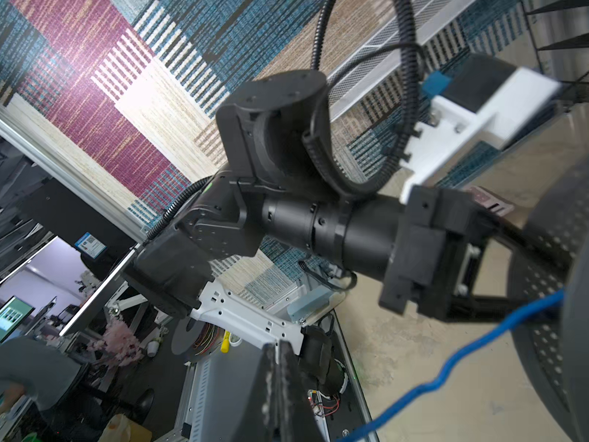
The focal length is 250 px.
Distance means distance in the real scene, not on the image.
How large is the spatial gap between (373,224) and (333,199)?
0.031 m

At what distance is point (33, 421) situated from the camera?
76.82 inches

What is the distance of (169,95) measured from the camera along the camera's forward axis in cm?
52.4

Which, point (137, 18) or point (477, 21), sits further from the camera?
point (477, 21)

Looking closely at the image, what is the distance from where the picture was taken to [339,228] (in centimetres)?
16.7

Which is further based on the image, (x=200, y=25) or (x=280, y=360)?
(x=200, y=25)

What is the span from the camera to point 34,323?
237.3cm

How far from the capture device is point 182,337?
84.9cm

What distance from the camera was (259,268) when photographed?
0.774 meters

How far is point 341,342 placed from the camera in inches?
22.82

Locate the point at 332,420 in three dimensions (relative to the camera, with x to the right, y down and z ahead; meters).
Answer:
(0.069, 0.351, 0.479)

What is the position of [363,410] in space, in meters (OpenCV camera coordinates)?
(0.122, 0.320, 0.463)

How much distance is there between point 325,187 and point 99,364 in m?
3.843

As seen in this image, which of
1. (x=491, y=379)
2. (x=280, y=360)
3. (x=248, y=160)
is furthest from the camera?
(x=491, y=379)

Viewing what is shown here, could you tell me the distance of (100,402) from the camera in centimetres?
239.7

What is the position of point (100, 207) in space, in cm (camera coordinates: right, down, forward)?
(-47.9, -3.1, 57.8)

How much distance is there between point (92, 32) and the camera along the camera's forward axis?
455 millimetres

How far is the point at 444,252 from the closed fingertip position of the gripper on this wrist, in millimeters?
102

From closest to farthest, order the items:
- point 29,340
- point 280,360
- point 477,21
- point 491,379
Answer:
point 280,360 < point 491,379 < point 477,21 < point 29,340

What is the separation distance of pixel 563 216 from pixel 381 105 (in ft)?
1.749

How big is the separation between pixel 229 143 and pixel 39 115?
25.24 inches

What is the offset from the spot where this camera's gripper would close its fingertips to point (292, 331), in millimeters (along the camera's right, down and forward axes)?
(3, 135, 351)

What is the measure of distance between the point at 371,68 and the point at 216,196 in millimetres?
460

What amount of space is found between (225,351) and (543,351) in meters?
0.811

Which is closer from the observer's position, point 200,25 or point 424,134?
point 424,134

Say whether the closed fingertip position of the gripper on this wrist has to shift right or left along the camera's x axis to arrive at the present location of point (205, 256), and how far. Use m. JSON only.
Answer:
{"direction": "left", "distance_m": 0.078}

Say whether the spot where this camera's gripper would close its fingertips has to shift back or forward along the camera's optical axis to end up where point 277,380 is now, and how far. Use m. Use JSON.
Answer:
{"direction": "back", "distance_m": 0.021}
